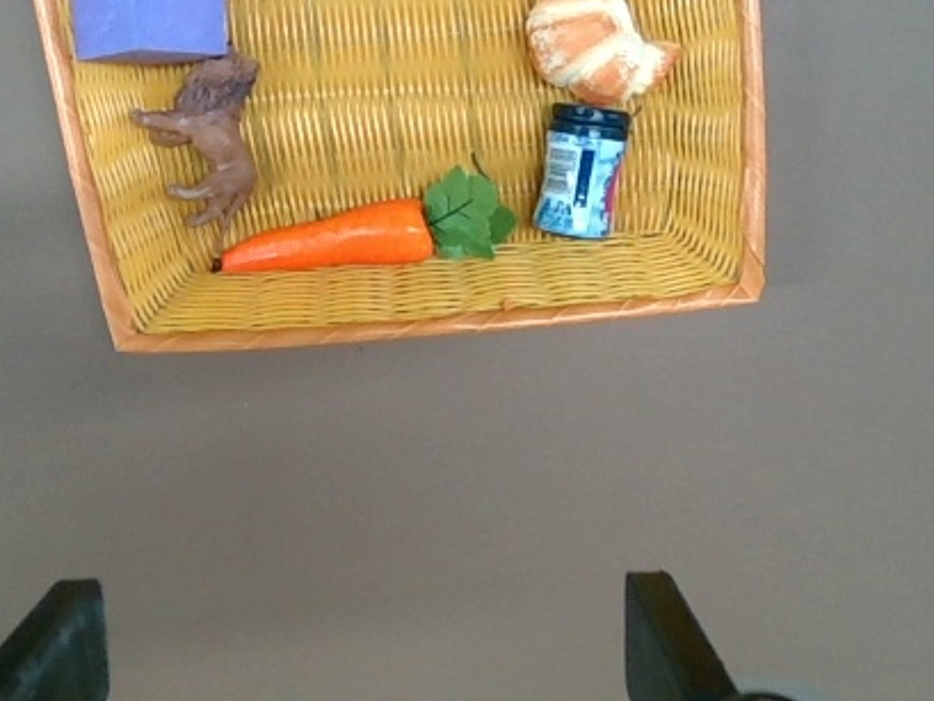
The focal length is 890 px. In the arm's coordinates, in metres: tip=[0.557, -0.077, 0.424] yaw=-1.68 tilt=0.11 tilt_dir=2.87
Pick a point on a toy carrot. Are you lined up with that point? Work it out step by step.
Toy carrot: pixel (455, 222)
Where the gripper would land: (413, 225)
Offset right in the image ~ 0.026 m
Offset up in the image ~ 0.001 m
Image right, in the arm's axes = (cos(yaw), sin(yaw)) = (cos(-1.68), sin(-1.68)) = (-0.109, -0.994)
Image up, in the arm's axes = (-sin(yaw), cos(yaw)) = (0.994, -0.109)
Move = offset right * image right + offset up * image up = 0.026 * (-0.109, -0.994) + 0.001 * (0.994, -0.109) = (-0.002, -0.026) m
Target = tip + move = (0.557, -0.077) + (-0.002, -0.026) = (0.555, -0.103) m
Distance to move = sqrt((-0.002)**2 + (-0.026)**2) = 0.026 m
Lined up (within 0.02 m)? 0.026 >= 0.02, so no
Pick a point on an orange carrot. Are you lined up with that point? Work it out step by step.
Orange carrot: pixel (380, 234)
Where the gripper would land: (413, 225)
Offset right in the image ~ -0.020 m
Offset up in the image ~ -0.006 m
Image right, in the arm's axes = (cos(yaw), sin(yaw)) = (cos(-1.68), sin(-1.68)) = (-0.109, -0.994)
Image up, in the arm's axes = (-sin(yaw), cos(yaw)) = (0.994, -0.109)
Move = offset right * image right + offset up * image up = -0.020 * (-0.109, -0.994) + (-0.006) * (0.994, -0.109) = (-0.004, 0.021) m
Target = tip + move = (0.557, -0.077) + (-0.004, 0.021) = (0.553, -0.056) m
Distance to move = sqrt((-0.004)**2 + 0.021**2) = 0.021 m
Lined up (within 0.02 m)? 0.021 >= 0.02, so no
